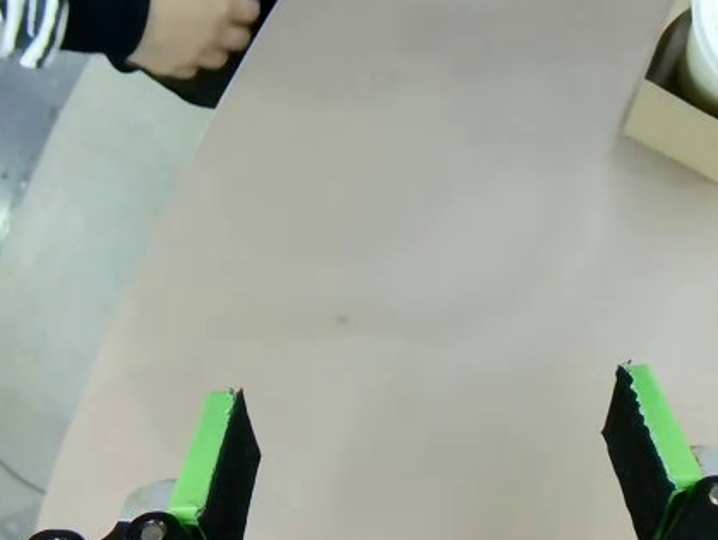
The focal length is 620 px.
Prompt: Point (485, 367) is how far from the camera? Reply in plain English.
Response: Estimated at 402 millimeters.

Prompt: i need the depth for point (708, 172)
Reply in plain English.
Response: That's 366 millimeters.

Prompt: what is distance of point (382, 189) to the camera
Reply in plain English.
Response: Estimated at 437 millimeters.

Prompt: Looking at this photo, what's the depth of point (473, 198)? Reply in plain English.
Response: Somewhere near 419 millimeters.

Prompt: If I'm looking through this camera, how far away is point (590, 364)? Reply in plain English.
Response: Roughly 384 millimeters from the viewpoint.

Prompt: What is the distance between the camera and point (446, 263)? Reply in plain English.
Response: Roughly 418 millimeters.

